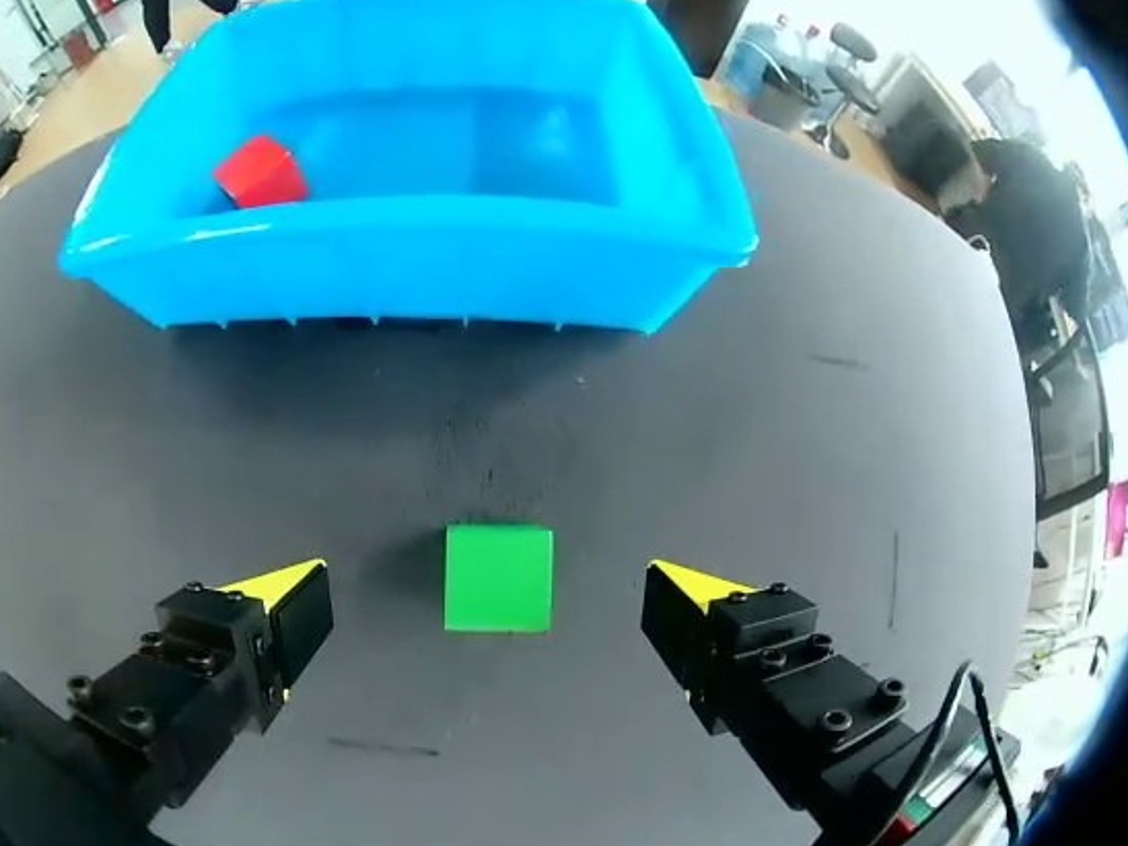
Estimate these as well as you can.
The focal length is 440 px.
Question: Which object, the green cube at pixel (x=499, y=575) or the red cube at pixel (x=260, y=171), has more distance to the camera?
Answer: red cube

Question: Tell me the distance between the camera and the blue plastic box. Use cm. Number only.
Answer: 11.9

Question: The green cube at pixel (x=499, y=575) width? Use cm. Number only.
Answer: 3.0

Question: Using depth, how far is the blue plastic box at pixel (x=425, y=266) from the green cube at pixel (x=499, y=575)? Use cm. Number only.
Answer: 9.0

